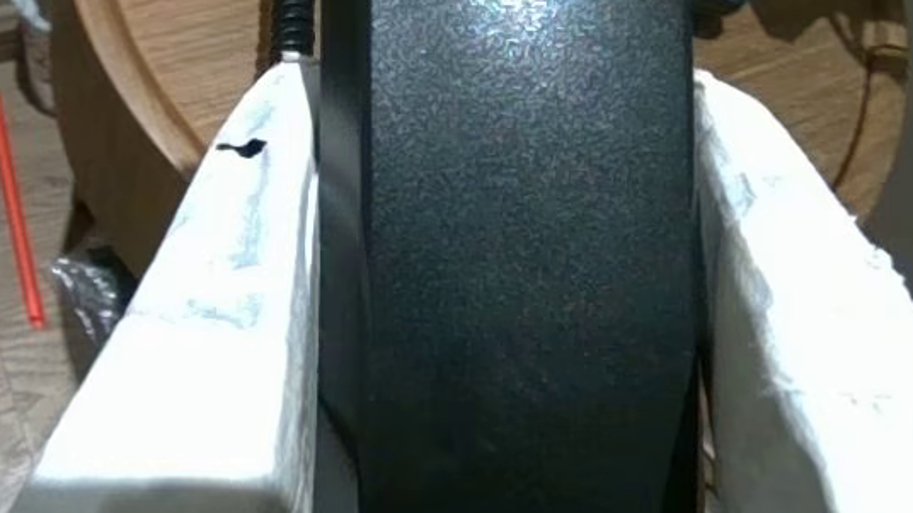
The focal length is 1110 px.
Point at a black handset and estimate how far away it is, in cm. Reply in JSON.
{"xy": [513, 38], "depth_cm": 9.7}
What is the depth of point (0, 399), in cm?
95.5
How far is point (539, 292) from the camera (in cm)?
9.2
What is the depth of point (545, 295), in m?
0.09
